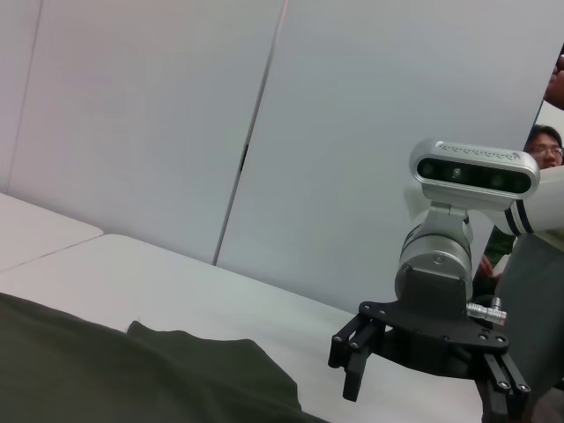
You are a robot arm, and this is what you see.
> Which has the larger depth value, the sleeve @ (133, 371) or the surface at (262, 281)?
surface at (262, 281)
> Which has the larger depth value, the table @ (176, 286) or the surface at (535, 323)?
surface at (535, 323)
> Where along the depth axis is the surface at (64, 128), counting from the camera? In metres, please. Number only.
0.884
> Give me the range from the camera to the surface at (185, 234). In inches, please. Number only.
34.4
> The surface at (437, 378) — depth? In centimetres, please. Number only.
68.4
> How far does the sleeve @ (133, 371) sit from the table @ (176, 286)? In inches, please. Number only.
10.3
